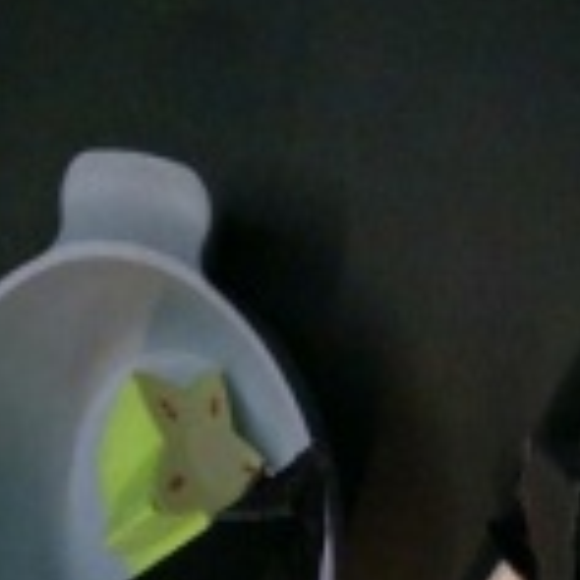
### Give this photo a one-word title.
Starfruit

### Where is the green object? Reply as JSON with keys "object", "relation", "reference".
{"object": "green object", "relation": "in", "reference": "bowl"}

### i need the depth for the blue bowl at (41,498)
~24.8 cm.

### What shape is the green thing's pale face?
Like a star

